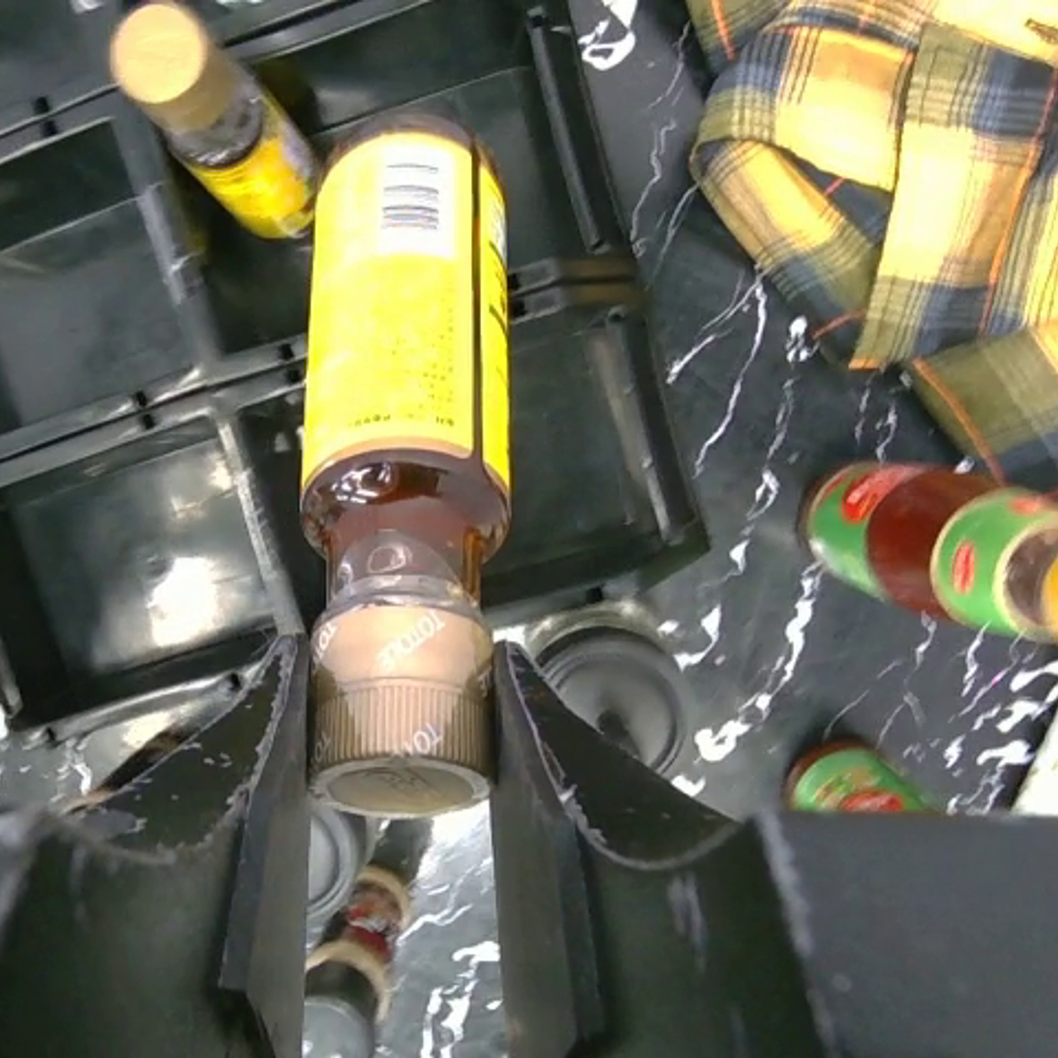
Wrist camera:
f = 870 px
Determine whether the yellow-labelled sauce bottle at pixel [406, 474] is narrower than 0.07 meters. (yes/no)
yes
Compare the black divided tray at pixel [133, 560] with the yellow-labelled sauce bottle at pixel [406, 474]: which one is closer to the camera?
the yellow-labelled sauce bottle
